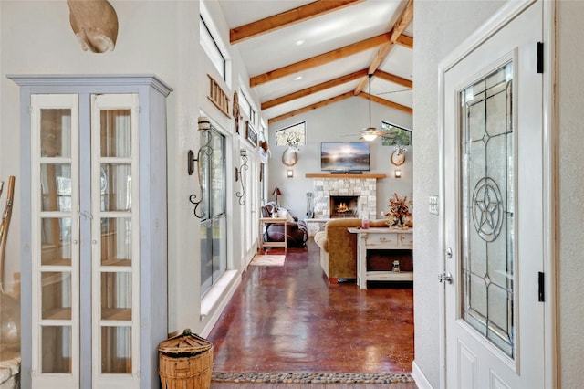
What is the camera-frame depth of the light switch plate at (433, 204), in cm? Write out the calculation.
Edge pixels: (433, 194), (433, 214)
Actual size across the view ≈ 12.1 cm
Apparent size = 214 − 194 = 20 px
Focal length ≈ 370 px
Distance = focal length × actual size / apparent size = 370 × 12.1 / 20 = 223.8 cm
